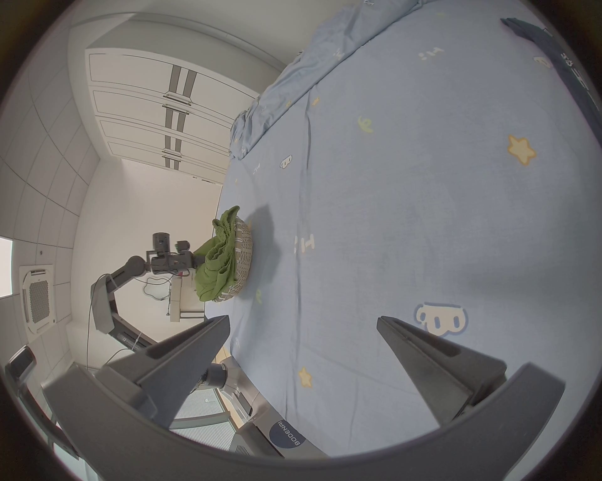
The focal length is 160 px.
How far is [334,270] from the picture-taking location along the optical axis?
23.4cm

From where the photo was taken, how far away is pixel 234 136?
2.825 feet

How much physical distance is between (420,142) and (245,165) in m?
0.745

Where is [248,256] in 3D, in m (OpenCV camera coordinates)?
(-0.140, 0.042, 0.428)

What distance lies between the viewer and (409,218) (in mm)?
162

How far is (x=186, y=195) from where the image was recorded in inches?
82.32

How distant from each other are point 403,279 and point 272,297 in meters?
0.267

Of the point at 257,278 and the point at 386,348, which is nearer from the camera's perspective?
the point at 386,348

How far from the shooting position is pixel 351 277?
209mm

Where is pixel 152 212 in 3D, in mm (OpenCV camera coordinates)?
(-2133, -413, 1816)

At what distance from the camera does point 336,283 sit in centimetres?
22.7

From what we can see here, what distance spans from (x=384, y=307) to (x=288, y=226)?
0.783 feet

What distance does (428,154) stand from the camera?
0.148 meters

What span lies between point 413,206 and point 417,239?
0.039 meters

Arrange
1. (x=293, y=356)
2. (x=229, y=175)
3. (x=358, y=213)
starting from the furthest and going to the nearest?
(x=229, y=175), (x=293, y=356), (x=358, y=213)

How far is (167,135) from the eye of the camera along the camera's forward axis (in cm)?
112.9

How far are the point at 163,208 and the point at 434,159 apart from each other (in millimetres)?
2814

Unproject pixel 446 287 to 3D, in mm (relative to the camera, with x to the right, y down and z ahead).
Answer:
(143, 46, 121)

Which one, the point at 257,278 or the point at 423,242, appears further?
the point at 257,278

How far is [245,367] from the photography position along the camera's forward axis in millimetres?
399

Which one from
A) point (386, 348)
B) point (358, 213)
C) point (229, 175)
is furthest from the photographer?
point (229, 175)

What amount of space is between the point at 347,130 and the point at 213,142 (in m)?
1.621

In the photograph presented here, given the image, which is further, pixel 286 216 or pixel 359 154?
pixel 286 216
